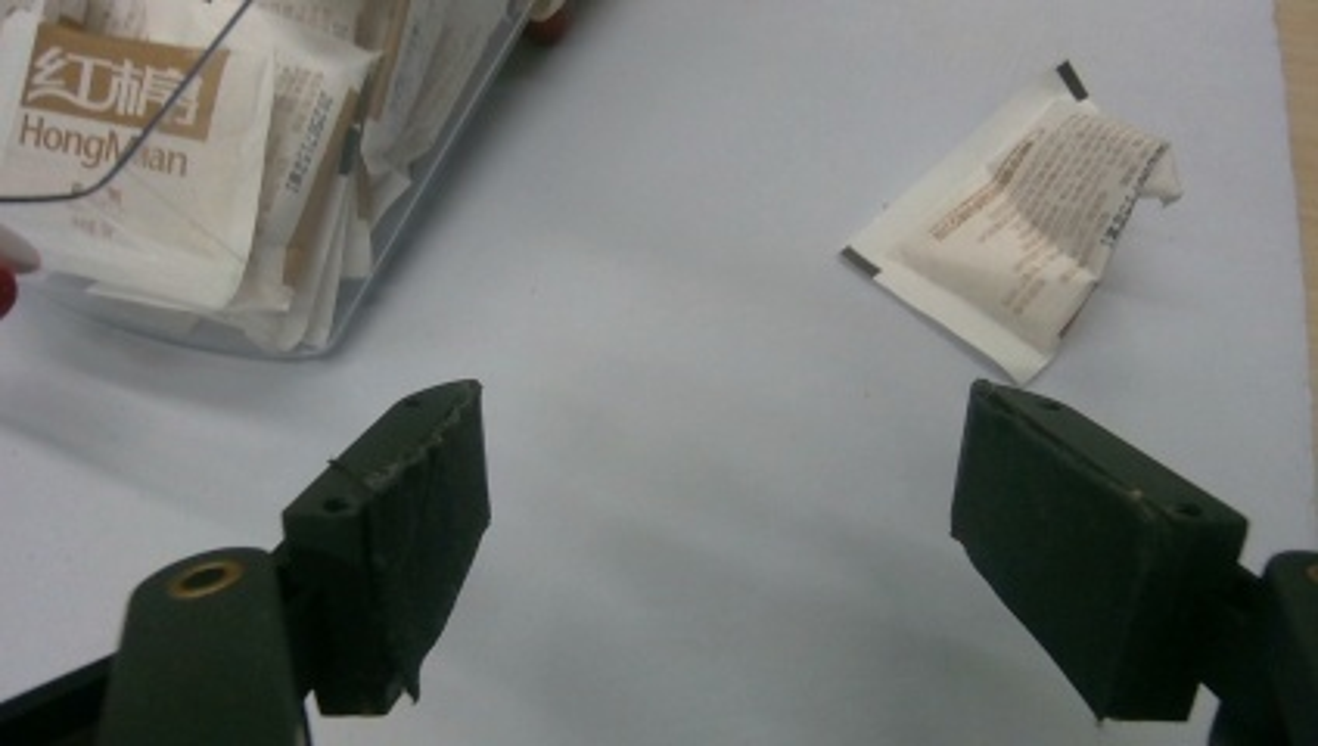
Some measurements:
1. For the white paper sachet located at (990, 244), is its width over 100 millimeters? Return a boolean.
false
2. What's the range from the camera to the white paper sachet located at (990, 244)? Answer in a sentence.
The depth is 146 millimeters.
